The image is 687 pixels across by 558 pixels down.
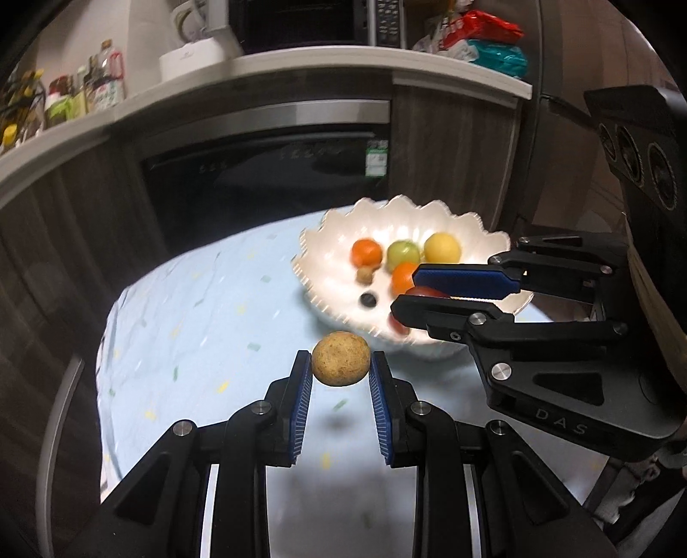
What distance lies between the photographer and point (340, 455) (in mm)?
191

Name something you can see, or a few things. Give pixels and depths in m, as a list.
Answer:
- round tan fruit (340,359): 0.107 m

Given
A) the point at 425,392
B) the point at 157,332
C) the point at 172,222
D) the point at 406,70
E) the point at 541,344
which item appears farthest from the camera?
the point at 172,222

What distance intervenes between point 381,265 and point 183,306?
286 millimetres

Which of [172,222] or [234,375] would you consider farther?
[172,222]

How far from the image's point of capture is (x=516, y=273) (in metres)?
0.112

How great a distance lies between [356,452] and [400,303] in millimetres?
147

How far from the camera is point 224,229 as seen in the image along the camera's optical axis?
604mm

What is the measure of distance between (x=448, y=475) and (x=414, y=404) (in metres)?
0.031

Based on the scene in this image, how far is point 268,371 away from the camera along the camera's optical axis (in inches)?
9.98

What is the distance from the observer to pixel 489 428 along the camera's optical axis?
0.063 m

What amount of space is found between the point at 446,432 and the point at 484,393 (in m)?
0.203

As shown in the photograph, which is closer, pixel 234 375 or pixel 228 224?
pixel 234 375

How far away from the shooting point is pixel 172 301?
0.324 metres

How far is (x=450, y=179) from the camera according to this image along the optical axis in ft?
1.793

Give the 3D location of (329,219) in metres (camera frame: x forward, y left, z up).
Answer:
(0.360, 0.014, 0.100)

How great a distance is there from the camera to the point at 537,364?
66 millimetres

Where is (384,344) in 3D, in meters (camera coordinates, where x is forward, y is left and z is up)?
(0.215, -0.036, -0.044)
